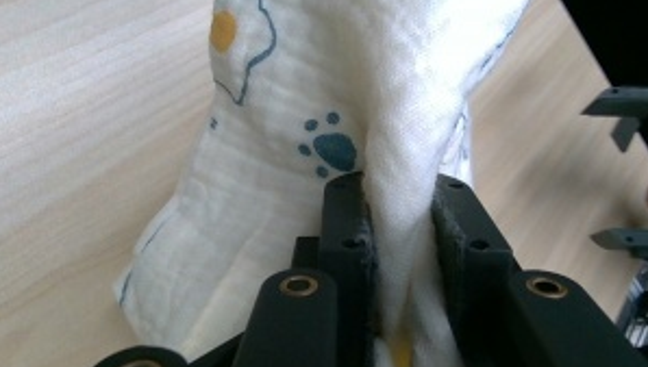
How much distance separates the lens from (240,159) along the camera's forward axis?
0.460ft

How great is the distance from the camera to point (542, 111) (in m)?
0.350

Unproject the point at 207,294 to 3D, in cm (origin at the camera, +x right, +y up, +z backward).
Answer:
(-3.6, -3.5, -15.0)

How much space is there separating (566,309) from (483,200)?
249mm

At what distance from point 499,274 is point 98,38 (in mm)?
200

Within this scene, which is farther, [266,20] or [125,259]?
[125,259]

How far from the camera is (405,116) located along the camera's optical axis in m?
0.088

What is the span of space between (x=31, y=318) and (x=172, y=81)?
0.112 meters

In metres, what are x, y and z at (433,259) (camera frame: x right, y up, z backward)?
(0.021, -0.014, -0.088)

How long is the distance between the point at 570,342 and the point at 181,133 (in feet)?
0.630

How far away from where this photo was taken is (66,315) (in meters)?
0.183

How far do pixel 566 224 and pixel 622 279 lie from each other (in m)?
0.076

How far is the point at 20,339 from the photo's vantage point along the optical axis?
0.175m

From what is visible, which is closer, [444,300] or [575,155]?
[444,300]

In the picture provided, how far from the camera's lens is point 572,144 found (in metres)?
0.360

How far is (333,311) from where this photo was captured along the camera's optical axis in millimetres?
66

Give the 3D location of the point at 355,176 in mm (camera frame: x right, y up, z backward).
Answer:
(8, 2, -117)

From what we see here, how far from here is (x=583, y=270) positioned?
337mm

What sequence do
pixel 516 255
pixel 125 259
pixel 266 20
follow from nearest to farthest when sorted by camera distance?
pixel 266 20, pixel 125 259, pixel 516 255

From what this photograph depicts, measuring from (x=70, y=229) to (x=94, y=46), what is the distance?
0.079 metres

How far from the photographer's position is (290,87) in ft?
0.391

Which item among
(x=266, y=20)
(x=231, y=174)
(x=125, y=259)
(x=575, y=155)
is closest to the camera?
(x=266, y=20)

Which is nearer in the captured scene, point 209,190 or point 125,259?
point 209,190
